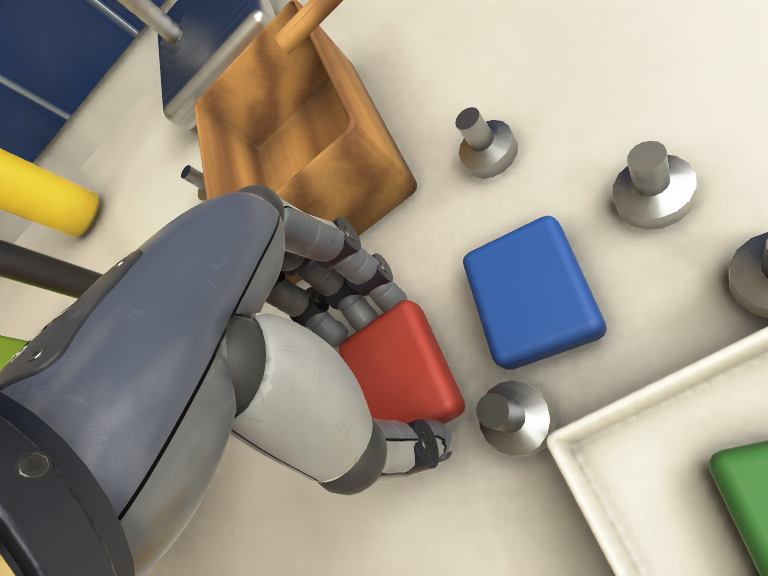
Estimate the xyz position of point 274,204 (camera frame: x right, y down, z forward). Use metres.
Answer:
(-0.034, -0.026, 0.139)

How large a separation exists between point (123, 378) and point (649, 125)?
211mm

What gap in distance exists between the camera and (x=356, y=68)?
323 millimetres

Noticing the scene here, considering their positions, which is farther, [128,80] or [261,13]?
[128,80]

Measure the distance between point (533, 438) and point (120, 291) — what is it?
14.2 cm

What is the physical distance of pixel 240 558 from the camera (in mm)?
236

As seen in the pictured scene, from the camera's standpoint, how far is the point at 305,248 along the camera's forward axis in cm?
15.8

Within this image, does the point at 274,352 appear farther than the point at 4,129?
No

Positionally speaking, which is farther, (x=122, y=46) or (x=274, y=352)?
(x=122, y=46)

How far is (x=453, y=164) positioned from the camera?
24.3 centimetres

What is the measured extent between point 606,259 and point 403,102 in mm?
164

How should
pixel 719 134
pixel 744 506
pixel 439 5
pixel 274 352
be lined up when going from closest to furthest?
pixel 274 352 < pixel 744 506 < pixel 719 134 < pixel 439 5

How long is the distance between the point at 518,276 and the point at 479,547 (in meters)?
0.106

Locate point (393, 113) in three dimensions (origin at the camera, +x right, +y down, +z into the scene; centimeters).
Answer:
(0.6, -11.0, 28.5)

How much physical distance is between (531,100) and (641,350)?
0.443 feet

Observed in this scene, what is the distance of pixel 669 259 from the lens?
16.9 cm

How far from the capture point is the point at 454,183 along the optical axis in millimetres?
239

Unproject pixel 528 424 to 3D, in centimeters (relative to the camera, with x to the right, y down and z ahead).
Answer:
(5.3, 5.0, 16.7)

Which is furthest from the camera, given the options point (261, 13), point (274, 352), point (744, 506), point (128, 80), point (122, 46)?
point (128, 80)

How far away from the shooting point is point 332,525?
212 mm

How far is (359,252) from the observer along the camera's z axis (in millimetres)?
183

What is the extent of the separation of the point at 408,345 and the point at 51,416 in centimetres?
13.5

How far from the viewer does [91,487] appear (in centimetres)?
6.3
